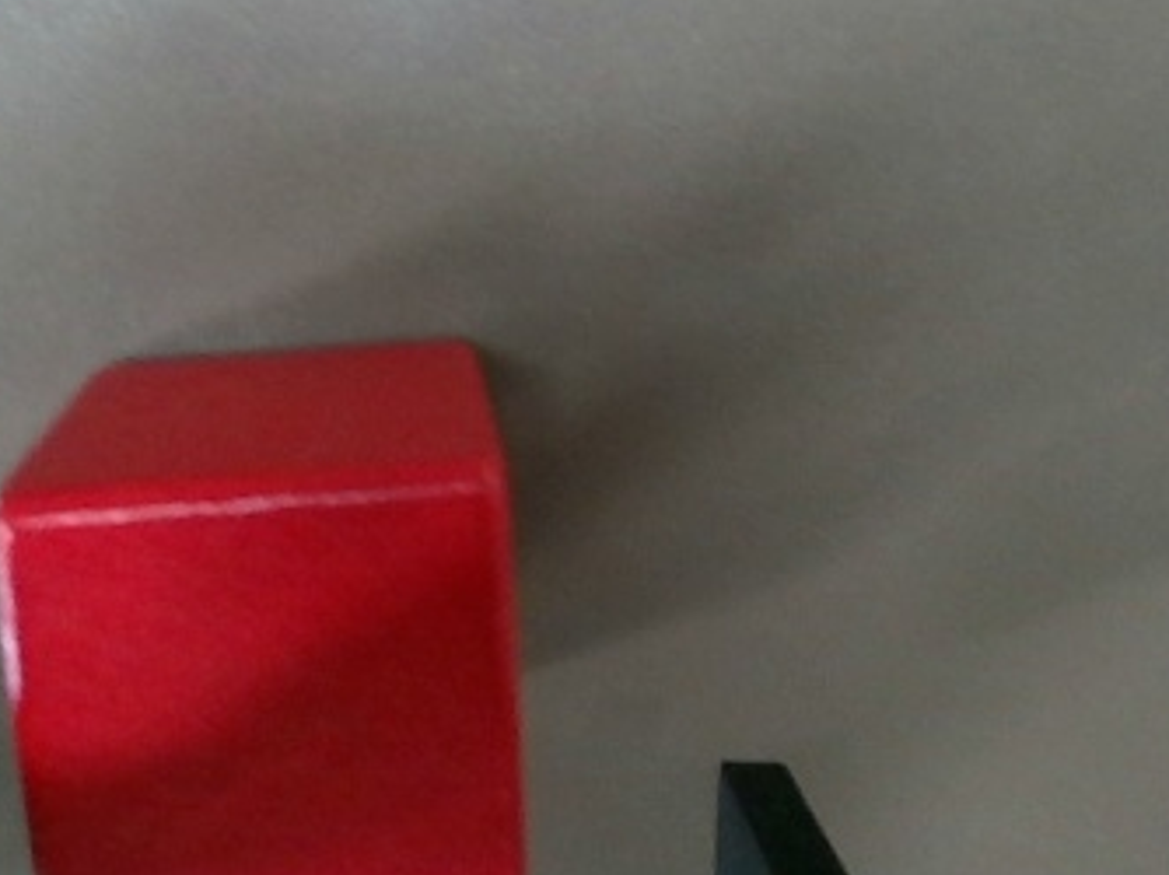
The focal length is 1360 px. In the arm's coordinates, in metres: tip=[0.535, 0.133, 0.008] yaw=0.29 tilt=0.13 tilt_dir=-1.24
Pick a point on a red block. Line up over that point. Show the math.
Red block: at (250, 547)
Going straight down, the gripper lands at: (321, 794)
Gap right in the image: about -0.003 m
Gap up in the image: about 0.045 m
Image right, in the arm's axes = (cos(yaw), sin(yaw)) = (cos(0.29), sin(0.29)) = (0.958, 0.286)
Image up, in the arm's axes = (-sin(yaw), cos(yaw)) = (-0.286, 0.958)
Move = gap right * image right + gap up * image up = -0.003 * (0.958, 0.286) + 0.045 * (-0.286, 0.958) = (-0.016, 0.042) m
Target = tip + move = (0.535, 0.133) + (-0.016, 0.042) = (0.519, 0.175) m
Length of the move = sqrt((-0.016)^2 + 0.042^2) = 0.045 m
Lined up before the move (within 0.02 m)? 0.045 >= 0.02, so no
